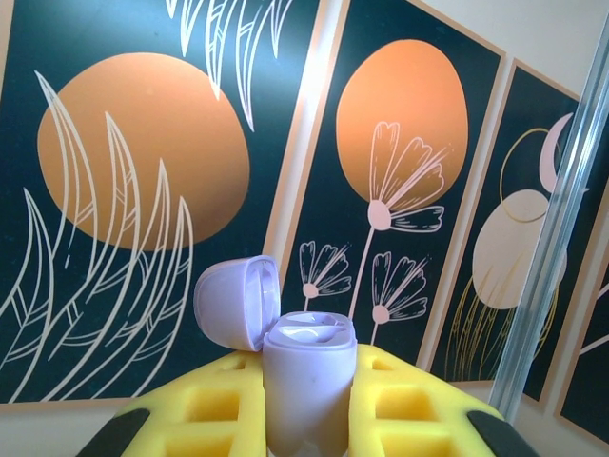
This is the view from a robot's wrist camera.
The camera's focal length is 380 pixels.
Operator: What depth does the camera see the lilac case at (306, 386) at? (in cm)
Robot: I'd estimate 7.1 cm.
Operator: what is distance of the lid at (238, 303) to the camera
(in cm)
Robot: Roughly 7.9 cm.
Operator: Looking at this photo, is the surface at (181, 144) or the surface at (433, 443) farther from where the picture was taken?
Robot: Farther: the surface at (181, 144)
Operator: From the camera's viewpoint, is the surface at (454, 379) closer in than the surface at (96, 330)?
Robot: nope
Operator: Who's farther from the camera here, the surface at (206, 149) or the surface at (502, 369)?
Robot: The surface at (502, 369) sits farther back.
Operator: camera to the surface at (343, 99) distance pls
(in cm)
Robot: Estimated at 52.9 cm.
